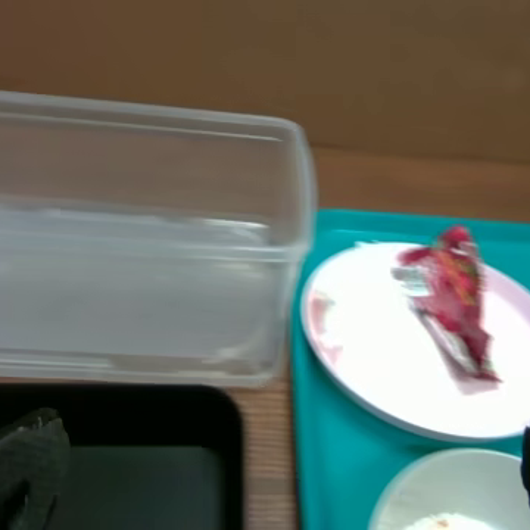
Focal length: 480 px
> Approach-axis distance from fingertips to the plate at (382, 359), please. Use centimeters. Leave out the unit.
19.2
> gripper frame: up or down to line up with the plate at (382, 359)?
down
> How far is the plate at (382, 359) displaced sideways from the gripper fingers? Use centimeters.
right 5.7
